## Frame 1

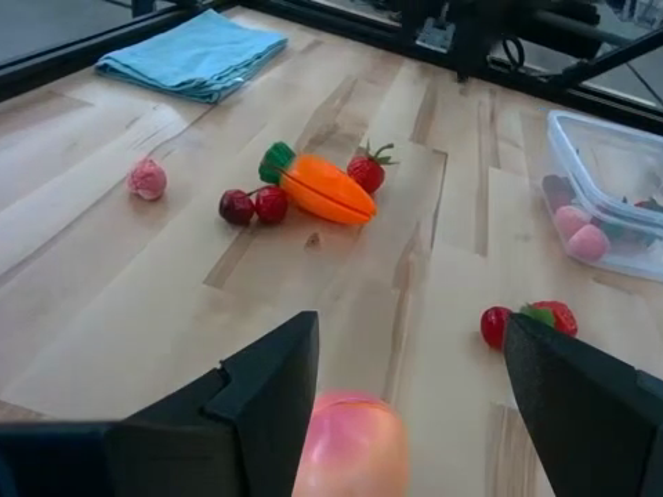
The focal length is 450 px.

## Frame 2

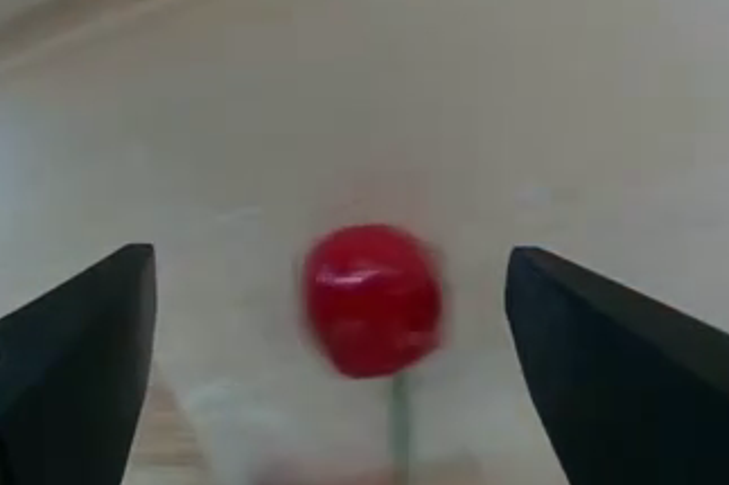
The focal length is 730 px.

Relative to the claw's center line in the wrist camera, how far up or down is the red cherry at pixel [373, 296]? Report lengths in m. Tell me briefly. Approximately 0.010 m down.
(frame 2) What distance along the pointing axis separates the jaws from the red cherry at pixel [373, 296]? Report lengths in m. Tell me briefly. Roughly 0.010 m ahead of the tips.
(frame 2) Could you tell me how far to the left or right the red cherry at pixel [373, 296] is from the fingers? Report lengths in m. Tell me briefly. 0.007 m right, more or less.
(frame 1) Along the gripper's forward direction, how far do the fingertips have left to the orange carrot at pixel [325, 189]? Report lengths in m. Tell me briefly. I'd say 0.235 m.
